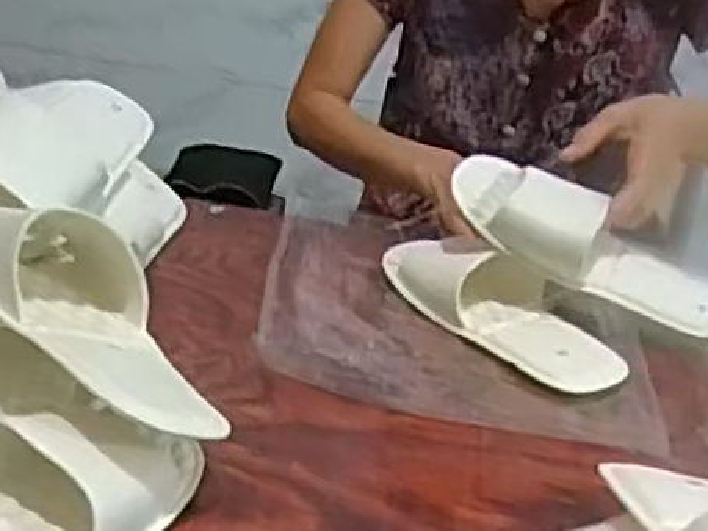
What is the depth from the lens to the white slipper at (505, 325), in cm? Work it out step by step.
Opposite edges: (392, 248), (624, 380)
Real size across the view ≈ 20.7 cm
Size in pixels = √((624 − 392)² + (380 − 248)²) = 267 px
Focal length ≈ 1060 px
Depth = focal length × real size ÷ size in pixels = 1060 × 20.7 ÷ 267 = 82.2 cm
